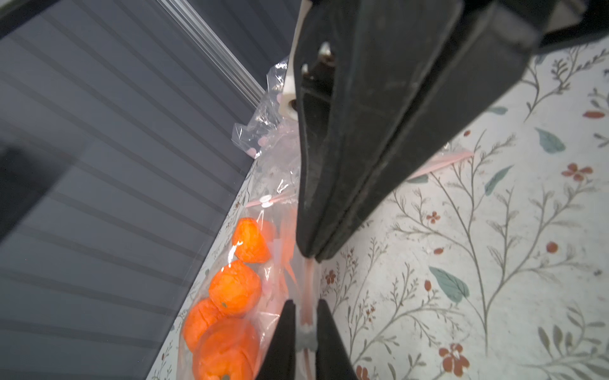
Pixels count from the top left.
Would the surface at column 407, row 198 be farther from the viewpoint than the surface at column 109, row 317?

nope

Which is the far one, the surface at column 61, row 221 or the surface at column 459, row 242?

The more distant is the surface at column 61, row 221.

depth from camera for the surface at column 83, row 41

14.8 inches.

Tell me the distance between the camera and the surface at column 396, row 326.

Close to 7.4 inches.

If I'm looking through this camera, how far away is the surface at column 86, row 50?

Its depth is about 14.9 inches.

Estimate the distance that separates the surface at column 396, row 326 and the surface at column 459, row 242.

My estimate is 3.5 inches.

